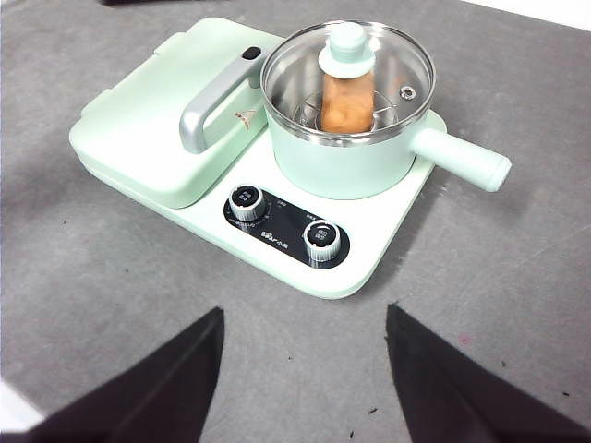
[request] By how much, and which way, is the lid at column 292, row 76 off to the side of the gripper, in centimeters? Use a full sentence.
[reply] The horizontal offset in the image from the tool tip to the lid at column 292, row 76 is 1.1 cm left.
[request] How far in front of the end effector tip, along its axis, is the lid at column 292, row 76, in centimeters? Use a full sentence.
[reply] For the fingertips to be even with the lid at column 292, row 76, the arm must advance 33.5 cm.
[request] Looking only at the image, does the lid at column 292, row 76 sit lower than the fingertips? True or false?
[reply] False.
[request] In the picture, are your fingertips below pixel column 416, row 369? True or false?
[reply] False.
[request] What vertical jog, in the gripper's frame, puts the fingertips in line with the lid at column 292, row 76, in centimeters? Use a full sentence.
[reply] In the gripper's own frame, the vertical correction needed to align with the lid at column 292, row 76 is 5.6 cm up.
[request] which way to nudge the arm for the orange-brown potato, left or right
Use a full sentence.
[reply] The side of the gripper that the orange-brown potato is on is the right.
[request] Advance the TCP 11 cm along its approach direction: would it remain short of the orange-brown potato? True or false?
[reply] True.
